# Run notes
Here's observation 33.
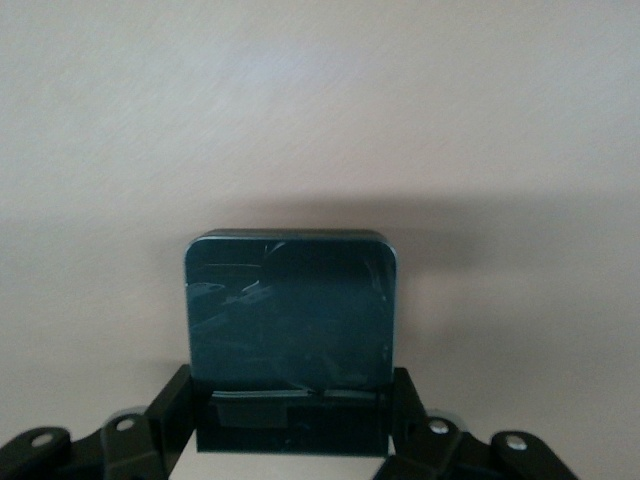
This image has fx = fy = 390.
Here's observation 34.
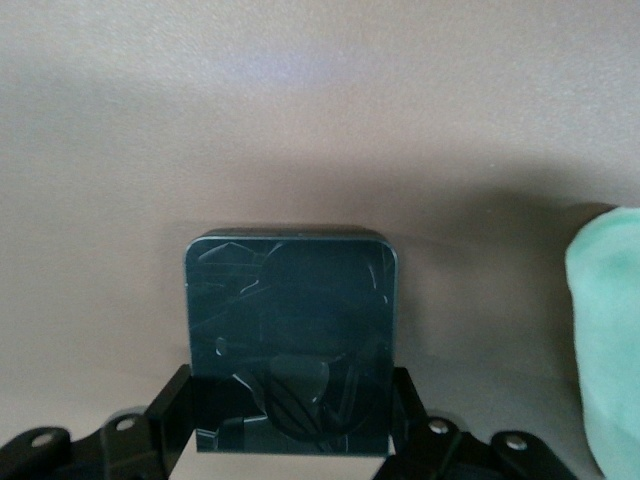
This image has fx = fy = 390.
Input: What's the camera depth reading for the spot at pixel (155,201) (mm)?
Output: The spot at pixel (155,201) sits about 149 mm away.
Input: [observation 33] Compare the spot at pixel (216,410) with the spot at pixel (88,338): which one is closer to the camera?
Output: It looks like the spot at pixel (216,410) is nearer.
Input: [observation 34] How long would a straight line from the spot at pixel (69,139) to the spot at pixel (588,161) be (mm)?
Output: About 190 mm.
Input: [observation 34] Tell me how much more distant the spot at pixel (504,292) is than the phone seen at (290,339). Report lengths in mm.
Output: Just about 21 mm.
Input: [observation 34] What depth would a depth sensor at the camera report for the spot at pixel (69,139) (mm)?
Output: About 143 mm.
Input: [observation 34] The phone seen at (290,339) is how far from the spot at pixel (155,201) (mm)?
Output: Around 74 mm.
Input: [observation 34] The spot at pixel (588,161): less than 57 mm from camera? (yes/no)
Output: no
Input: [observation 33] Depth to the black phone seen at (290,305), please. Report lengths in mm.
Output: Approximately 130 mm.
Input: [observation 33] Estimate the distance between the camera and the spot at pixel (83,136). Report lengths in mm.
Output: It's 148 mm away.
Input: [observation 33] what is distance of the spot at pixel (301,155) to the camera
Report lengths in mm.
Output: Its depth is about 148 mm.
